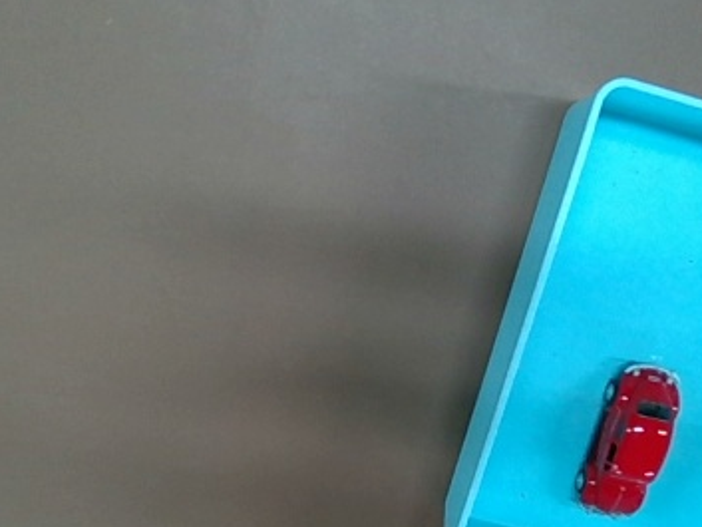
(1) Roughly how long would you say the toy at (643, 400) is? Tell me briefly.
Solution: 10.7 cm or so.
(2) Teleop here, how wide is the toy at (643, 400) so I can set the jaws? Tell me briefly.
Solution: That'd be about 4.6 cm.
